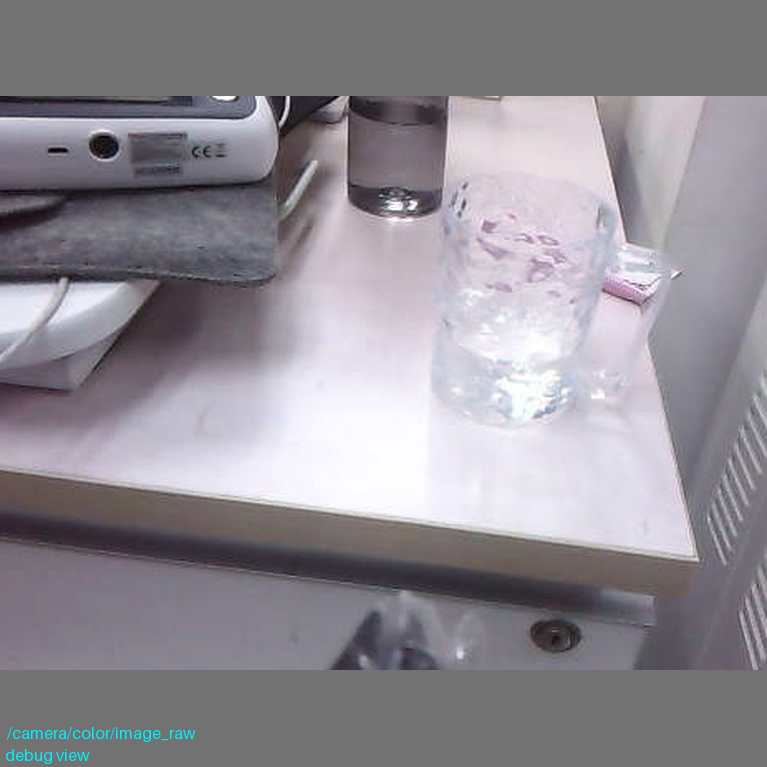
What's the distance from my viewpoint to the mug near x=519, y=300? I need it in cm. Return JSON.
{"result_cm": 31.6}
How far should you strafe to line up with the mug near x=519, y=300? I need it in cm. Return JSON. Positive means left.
{"left_cm": -3.2}
